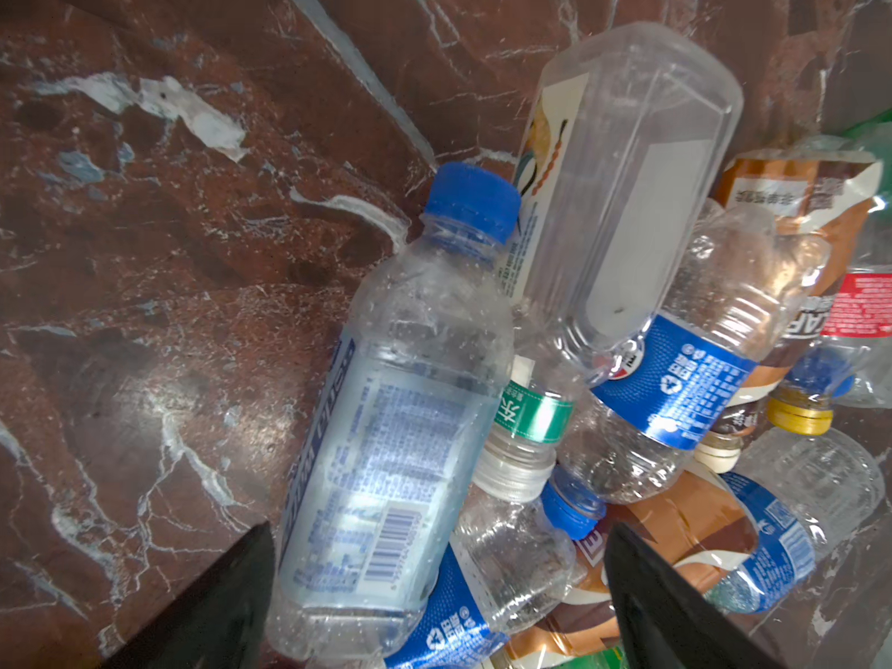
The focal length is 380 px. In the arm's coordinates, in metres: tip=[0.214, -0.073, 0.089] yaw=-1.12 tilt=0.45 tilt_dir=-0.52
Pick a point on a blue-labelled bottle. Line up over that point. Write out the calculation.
Blue-labelled bottle: at (420, 368)
Going straight down, the gripper lands at: (403, 487)
Error right in the picture ≈ 0.006 m
Error up in the picture ≈ 0.036 m
Picture right, in the arm's axes = (cos(yaw), sin(yaw)) = (cos(-1.12), sin(-1.12)) = (0.436, -0.900)
Picture up, in the arm's axes = (-sin(yaw), cos(yaw)) = (0.900, 0.436)
Move = error right · picture right + error up · picture up = 0.006 · (0.436, -0.900) + 0.036 · (0.900, 0.436) = (0.035, 0.010) m
Goal = tip + move = (0.214, -0.073) + (0.035, 0.010) = (0.249, -0.063) m
Length of the move = √(0.035² + 0.010²) = 0.036 m
Lined up to begin with (within 0.02 m)? 0.036 ≥ 0.02, so no
